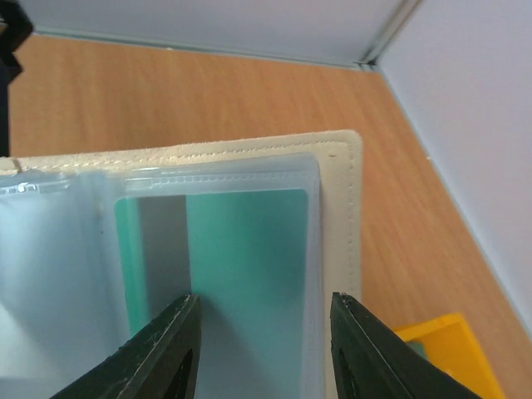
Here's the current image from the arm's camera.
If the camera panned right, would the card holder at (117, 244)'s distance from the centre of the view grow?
Yes.
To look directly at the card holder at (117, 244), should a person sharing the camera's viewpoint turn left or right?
Left.
